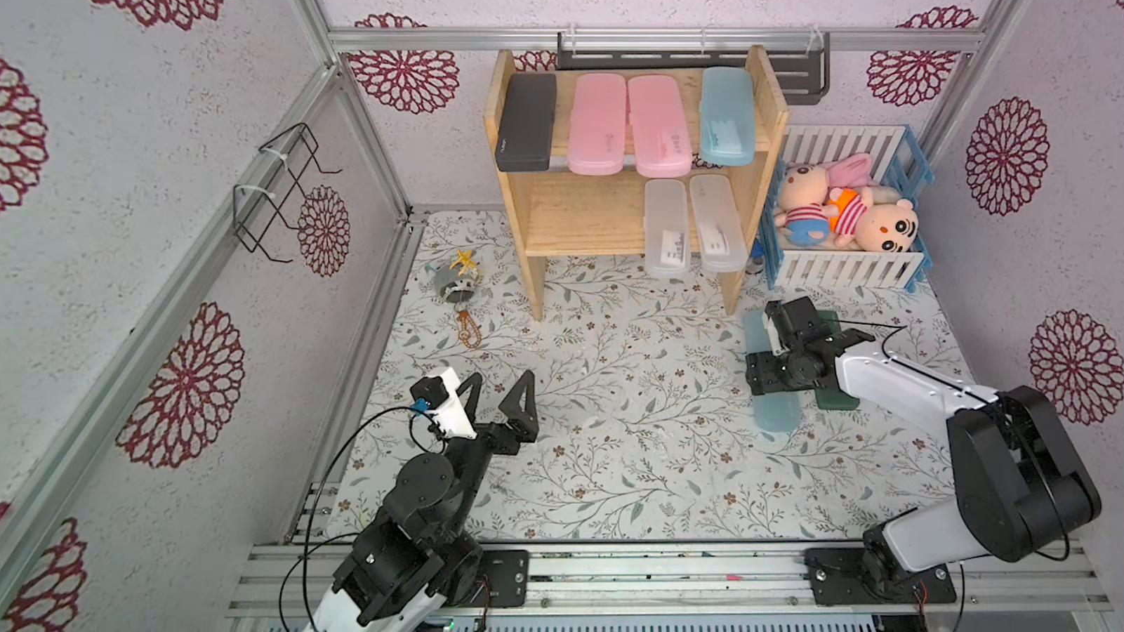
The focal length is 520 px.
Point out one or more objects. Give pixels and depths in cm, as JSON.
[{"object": "pink plush doll", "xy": [807, 190], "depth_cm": 106.4}, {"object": "blue white toy crib", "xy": [898, 161], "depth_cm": 116.1}, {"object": "orange striped plush doll", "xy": [875, 218], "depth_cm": 102.7}, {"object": "small toy with yellow star", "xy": [460, 282], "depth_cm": 102.7}]
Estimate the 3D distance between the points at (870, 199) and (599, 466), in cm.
73.7
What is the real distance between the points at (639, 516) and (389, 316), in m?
0.634
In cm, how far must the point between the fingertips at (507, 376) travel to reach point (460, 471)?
14.6
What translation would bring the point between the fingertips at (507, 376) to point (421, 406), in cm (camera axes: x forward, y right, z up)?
-12.9, -6.9, -0.4
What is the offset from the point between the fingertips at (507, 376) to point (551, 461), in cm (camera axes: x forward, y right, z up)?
13.7, 4.2, -17.2
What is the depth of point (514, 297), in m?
1.081
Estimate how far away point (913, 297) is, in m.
1.080
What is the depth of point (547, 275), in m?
1.121
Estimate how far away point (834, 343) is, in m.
0.683
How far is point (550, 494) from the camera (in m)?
0.835
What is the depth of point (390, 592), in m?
0.534
